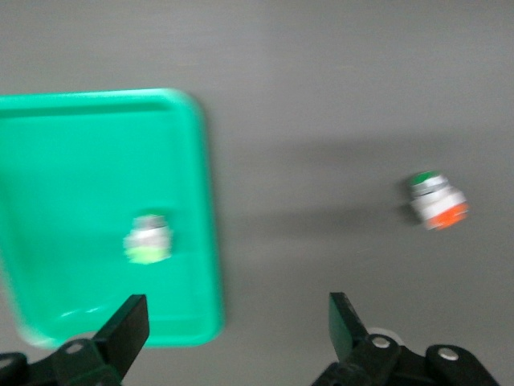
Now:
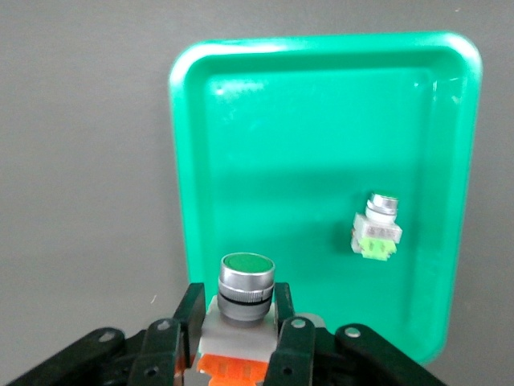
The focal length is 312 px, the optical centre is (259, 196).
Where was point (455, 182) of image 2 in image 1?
[191, 205]
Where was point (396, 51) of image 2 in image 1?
[123, 104]
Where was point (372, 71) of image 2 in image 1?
[123, 114]
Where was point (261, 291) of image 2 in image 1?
out of view
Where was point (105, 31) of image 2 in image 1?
out of view
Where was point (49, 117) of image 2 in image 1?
out of view
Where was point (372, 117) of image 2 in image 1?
[131, 151]
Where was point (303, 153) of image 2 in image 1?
[83, 181]
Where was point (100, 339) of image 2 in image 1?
on the gripper
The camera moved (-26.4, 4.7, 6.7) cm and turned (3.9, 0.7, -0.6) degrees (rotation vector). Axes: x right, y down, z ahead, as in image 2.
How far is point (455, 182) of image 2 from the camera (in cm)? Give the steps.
Same point in image 1: (191, 205)
Lens distortion: small
Without the rotation = (191, 205) rotated by (-3.9, -0.7, 0.6) degrees = (186, 226)
Parallax in x = 186 - 455 = -269 px
Pixels from centre = 186 - 259 = -73 px
Depth = (focal length × move right - pixels from centre × move ahead) / parallax = (312 × (-26.4) - (-73) × 6.7) / (-269) = (-8236.8 - (-489.1)) / (-269) = -7747.7 / (-269) = 28.8 cm
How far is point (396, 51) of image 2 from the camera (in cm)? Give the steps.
Same point in image 1: (123, 104)
Lens distortion: small
Without the rotation = (123, 104) rotated by (-3.9, -0.7, 0.6) degrees = (122, 125)
Parallax in x = 122 - 396 = -274 px
Pixels from centre = 122 - 259 = -137 px
Depth = (focal length × move right - pixels from centre × move ahead) / parallax = (312 × (-26.4) - (-137) × 6.7) / (-274) = (-8236.8 - (-917.9)) / (-274) = -7318.9 / (-274) = 26.7 cm
